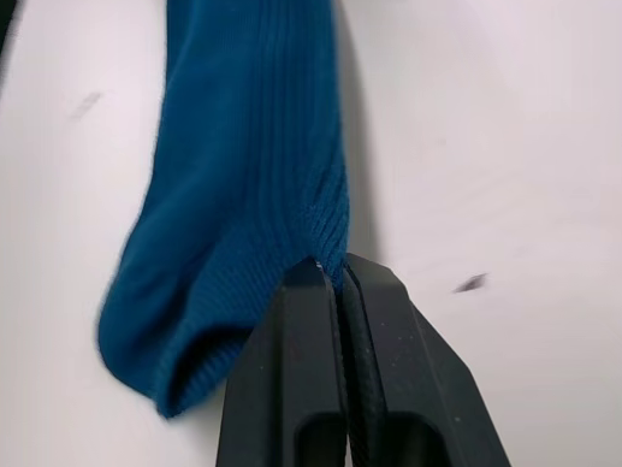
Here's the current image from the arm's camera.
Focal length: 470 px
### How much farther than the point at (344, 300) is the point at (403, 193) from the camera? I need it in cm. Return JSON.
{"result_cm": 5.5}

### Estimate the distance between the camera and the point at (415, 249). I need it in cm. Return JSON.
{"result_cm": 12.6}

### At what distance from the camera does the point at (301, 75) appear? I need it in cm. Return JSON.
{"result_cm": 15.1}

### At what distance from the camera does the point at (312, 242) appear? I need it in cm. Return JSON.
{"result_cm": 11.7}

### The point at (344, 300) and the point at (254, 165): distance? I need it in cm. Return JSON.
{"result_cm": 6.6}

